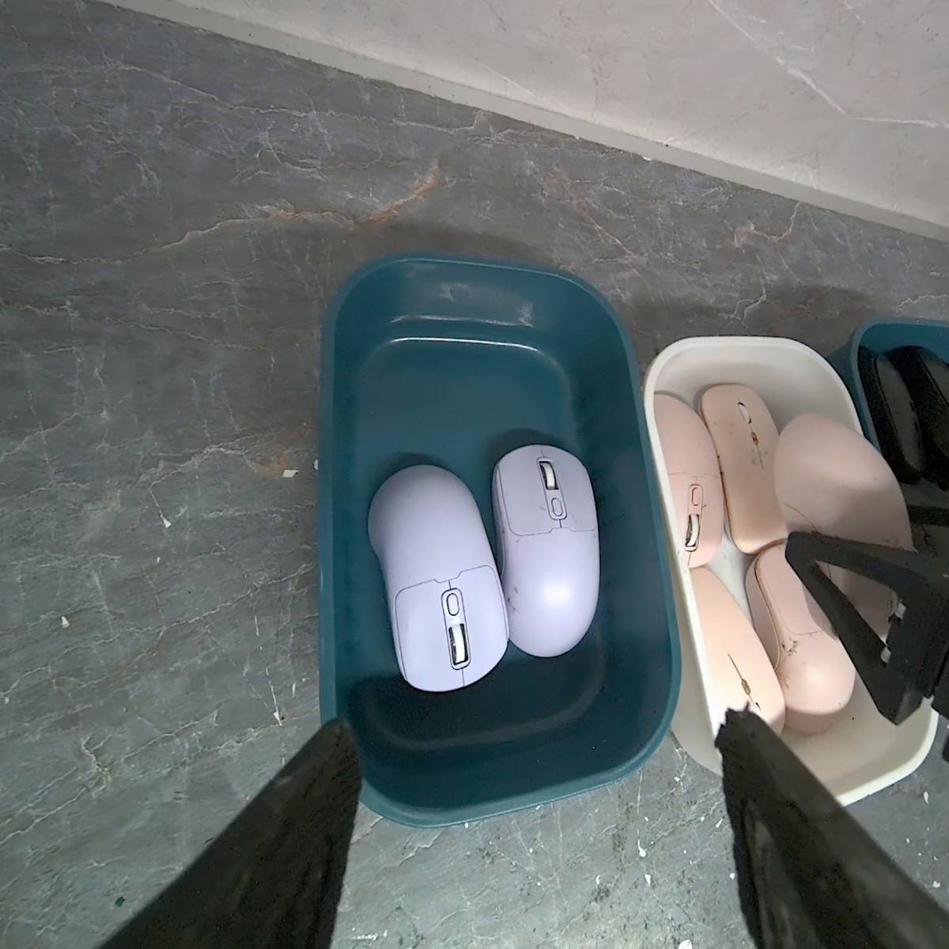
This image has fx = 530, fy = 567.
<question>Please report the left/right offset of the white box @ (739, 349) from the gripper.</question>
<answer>Right by 0.128 m</answer>
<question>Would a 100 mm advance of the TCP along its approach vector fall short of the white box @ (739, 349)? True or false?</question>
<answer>True</answer>
